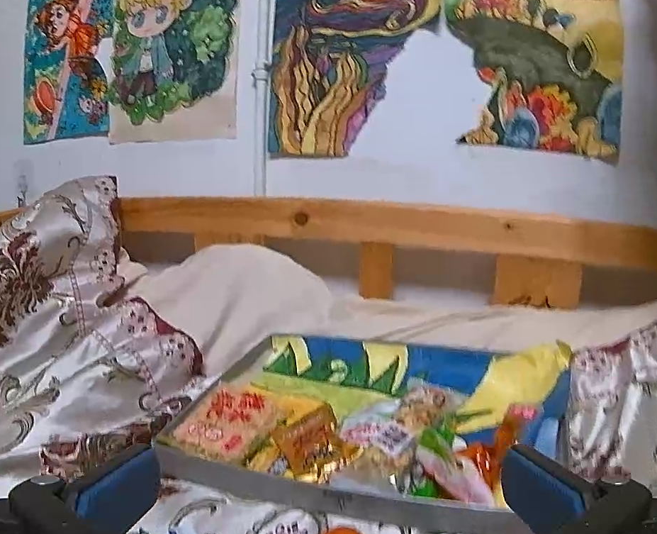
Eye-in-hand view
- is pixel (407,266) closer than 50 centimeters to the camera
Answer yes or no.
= No.
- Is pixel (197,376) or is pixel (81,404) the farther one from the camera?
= pixel (197,376)
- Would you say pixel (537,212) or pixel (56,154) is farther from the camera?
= pixel (56,154)
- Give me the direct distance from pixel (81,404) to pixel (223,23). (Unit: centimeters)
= 62.6
